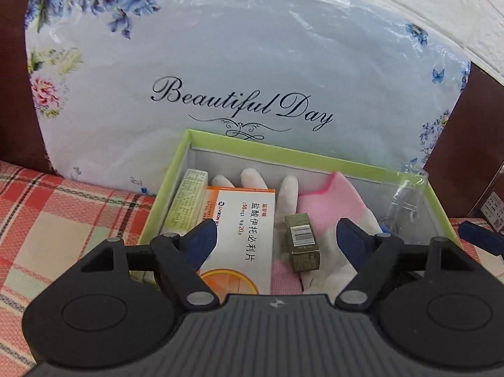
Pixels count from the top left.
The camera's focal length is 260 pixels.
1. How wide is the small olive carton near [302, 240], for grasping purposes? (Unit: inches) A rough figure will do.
About 1 in across.
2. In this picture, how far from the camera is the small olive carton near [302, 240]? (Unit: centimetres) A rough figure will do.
The camera is 21 cm from the small olive carton near [302, 240].
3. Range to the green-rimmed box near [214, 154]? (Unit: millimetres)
252 mm, roughly.
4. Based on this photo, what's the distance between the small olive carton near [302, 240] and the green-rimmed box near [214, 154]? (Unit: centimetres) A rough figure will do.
Roughly 12 cm.
